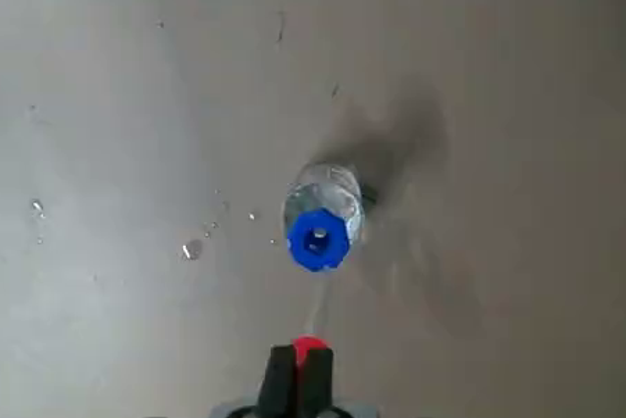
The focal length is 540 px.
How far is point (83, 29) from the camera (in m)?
0.384
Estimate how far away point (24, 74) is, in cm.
39.0
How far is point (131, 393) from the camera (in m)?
0.447
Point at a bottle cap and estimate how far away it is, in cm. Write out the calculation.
Position in the image: (318, 235)
Opposite edges: (288, 246), (345, 234)
Size in the image = sqrt((345 - 288)**2 + (246 - 234)**2) = 58 px
Actual size ~ 3.3 cm
Depth = focal length * actual size / size in the image = 540 * 3.3 / 58 = 30.7 cm
